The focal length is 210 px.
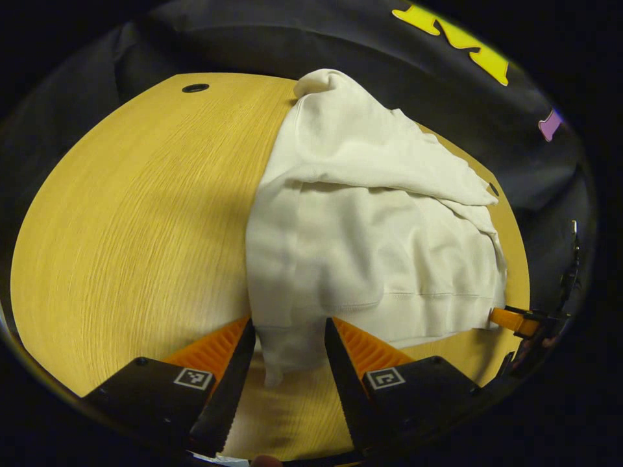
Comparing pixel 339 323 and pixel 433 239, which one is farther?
pixel 433 239

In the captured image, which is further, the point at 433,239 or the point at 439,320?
the point at 433,239

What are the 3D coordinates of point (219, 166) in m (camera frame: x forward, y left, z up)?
(0.181, 0.089, 0.076)

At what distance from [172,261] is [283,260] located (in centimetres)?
8.6

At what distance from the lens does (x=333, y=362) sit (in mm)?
105

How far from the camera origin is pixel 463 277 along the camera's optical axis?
19.3 cm

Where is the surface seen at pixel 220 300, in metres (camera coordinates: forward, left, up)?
(0.130, 0.063, -0.054)

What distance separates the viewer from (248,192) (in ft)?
0.580

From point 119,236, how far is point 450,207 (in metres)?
0.391

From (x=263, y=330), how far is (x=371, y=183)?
17.7 centimetres

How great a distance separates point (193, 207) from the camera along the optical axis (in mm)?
154

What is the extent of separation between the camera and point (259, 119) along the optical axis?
0.238 meters

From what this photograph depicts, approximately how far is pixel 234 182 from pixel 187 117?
16.8 cm

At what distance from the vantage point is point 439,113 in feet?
1.225

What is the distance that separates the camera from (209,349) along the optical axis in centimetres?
8.6

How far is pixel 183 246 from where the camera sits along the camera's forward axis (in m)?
0.138

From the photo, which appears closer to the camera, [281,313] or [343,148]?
[281,313]

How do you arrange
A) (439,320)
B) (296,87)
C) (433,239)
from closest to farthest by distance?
(439,320) < (433,239) < (296,87)

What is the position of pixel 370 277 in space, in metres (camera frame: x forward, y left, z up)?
(0.150, -0.045, -0.038)

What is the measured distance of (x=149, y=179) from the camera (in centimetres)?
15.2

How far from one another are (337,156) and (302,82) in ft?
0.533

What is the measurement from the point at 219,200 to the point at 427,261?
206 mm

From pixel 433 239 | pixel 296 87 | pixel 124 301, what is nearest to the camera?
pixel 124 301
